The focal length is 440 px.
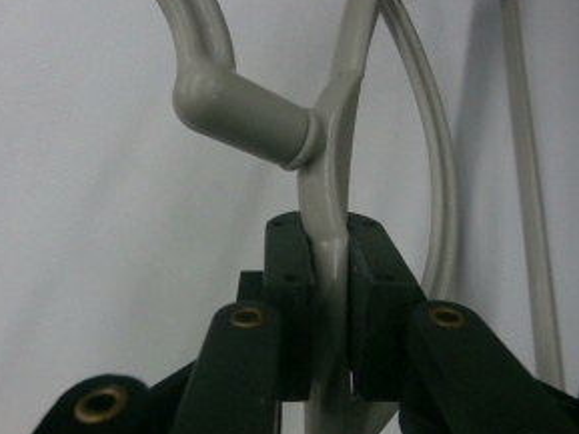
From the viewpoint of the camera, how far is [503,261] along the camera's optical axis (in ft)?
0.62

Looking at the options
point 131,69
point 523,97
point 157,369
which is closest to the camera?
point 157,369

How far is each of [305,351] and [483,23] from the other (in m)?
0.25

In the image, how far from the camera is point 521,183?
20.4 cm

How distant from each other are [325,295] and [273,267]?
14 mm

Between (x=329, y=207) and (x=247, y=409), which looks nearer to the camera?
(x=247, y=409)

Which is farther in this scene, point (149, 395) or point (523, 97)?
point (523, 97)

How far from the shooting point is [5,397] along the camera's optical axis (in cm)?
20.2

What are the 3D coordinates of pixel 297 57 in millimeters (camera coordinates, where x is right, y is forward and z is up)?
(5, 272, 100)

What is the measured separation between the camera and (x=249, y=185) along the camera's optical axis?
233mm

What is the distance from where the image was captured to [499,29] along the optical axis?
0.824 ft

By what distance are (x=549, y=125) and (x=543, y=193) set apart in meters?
0.04

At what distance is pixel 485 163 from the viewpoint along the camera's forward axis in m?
0.21

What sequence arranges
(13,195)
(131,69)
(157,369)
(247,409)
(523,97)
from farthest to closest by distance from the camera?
(131,69), (13,195), (523,97), (157,369), (247,409)

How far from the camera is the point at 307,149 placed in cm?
8.9

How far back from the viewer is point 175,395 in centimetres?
6.6

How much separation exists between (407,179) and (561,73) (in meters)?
0.10

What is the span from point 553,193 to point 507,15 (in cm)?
12.1

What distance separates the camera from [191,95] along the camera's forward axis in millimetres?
74

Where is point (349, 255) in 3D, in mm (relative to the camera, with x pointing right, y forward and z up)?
(12, 91, -8)

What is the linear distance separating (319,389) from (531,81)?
21.7cm

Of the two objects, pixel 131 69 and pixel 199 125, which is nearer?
pixel 199 125

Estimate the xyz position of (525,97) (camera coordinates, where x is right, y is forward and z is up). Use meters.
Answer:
(0.122, 0.225, 0.062)
